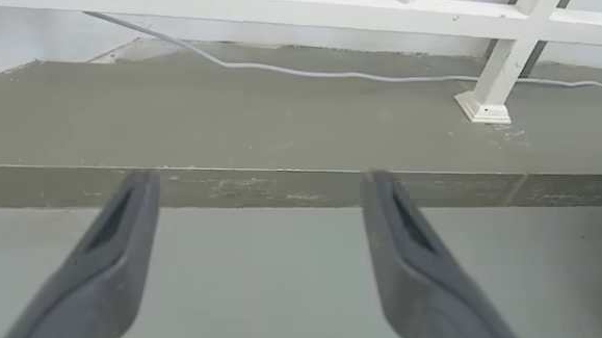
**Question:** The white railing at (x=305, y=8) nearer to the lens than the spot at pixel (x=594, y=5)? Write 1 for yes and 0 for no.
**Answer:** 1

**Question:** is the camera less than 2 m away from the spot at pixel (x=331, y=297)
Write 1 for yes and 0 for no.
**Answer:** 1

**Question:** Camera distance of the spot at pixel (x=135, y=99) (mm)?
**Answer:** 744 mm

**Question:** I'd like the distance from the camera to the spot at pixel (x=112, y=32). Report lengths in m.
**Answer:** 0.817 m

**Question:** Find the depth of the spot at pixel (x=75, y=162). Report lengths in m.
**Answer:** 0.625 m

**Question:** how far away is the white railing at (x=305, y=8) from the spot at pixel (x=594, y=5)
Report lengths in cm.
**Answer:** 66.5 cm

